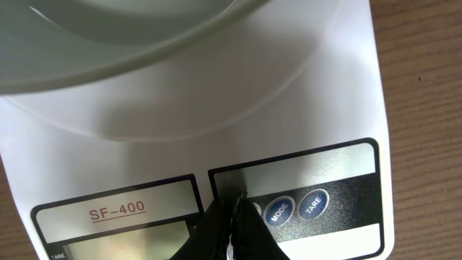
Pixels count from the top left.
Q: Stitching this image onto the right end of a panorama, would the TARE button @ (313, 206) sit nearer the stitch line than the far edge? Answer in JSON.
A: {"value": "no"}
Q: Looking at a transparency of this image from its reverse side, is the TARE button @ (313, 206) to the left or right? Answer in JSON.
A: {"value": "left"}
